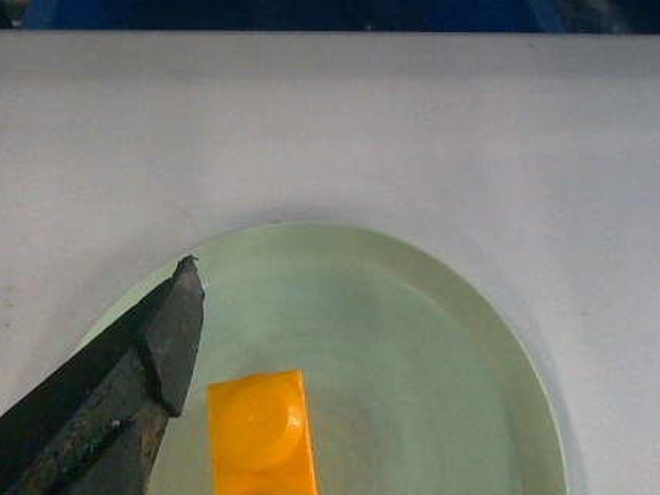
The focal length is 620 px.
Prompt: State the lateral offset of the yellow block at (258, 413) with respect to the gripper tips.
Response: Left 4.7 cm.

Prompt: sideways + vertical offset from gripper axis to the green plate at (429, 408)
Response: Right 0.5 cm, down 13.3 cm.

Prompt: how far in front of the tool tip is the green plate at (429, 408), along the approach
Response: Around 8.1 cm.

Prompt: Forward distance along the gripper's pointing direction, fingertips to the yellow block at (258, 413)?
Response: Around 3.8 cm.

